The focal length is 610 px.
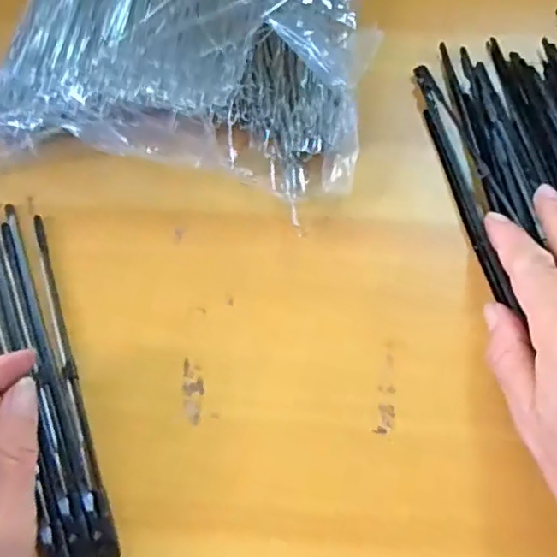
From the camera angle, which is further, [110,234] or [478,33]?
[478,33]

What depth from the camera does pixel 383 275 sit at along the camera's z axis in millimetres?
320

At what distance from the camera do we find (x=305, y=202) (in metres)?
0.330

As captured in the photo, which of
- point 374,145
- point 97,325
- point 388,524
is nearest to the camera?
point 388,524

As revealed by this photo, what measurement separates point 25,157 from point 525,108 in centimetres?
28.9

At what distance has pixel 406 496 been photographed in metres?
0.273

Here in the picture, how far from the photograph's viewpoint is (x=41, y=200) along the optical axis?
340mm

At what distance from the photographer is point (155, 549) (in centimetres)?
27.1

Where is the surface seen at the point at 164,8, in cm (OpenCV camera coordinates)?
(-7.0, -16.6, 35.7)

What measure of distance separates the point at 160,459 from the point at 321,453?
0.073 m

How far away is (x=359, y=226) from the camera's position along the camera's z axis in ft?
1.080

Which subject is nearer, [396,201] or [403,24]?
[396,201]

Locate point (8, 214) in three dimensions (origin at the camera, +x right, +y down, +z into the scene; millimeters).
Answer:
(-150, -37, 339)

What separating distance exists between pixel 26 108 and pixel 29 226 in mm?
67

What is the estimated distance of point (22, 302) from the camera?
1.038 ft

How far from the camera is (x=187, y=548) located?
27.1 centimetres

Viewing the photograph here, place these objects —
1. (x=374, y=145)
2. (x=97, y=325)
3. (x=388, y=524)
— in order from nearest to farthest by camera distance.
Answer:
(x=388, y=524), (x=97, y=325), (x=374, y=145)

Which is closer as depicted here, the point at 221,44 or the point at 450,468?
the point at 450,468

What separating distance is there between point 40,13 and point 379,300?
27.0cm

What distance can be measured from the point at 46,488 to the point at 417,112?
0.274m

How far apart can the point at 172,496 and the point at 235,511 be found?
2.9 cm

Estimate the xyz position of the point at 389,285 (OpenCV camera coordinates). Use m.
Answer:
(0.058, 0.003, 0.318)

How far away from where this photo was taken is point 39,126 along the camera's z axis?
32.6 cm
